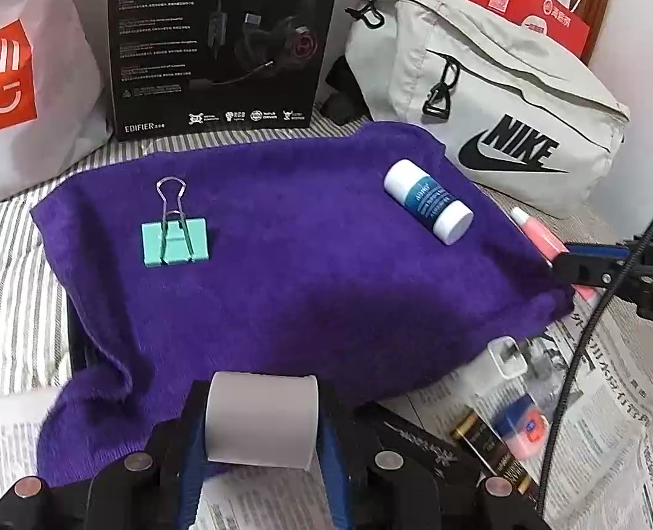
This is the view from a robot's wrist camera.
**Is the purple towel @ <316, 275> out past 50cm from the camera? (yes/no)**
no

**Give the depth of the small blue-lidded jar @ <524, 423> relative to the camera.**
~18.5cm

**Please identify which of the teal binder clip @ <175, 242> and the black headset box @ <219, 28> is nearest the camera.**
the teal binder clip

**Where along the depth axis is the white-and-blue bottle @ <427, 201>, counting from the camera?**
~29.4cm

